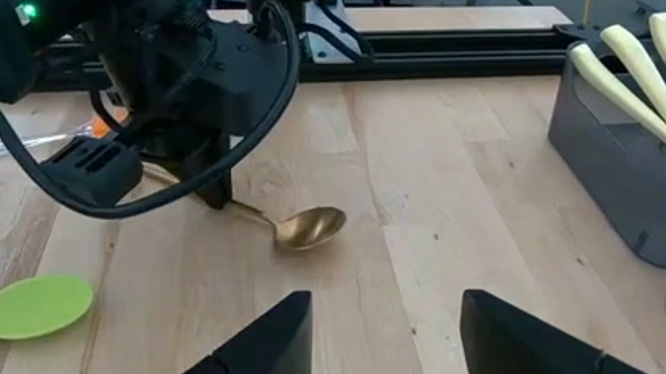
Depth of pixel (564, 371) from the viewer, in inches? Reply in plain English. Relative to the camera, pixel (564, 371) sits at a depth of 2.6 inches.
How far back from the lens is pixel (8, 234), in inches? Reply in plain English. Pixel (8, 234) is at a depth of 14.0 inches.
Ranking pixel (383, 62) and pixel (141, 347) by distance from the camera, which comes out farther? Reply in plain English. Between pixel (383, 62) and pixel (141, 347), the more distant from the lens is pixel (383, 62).
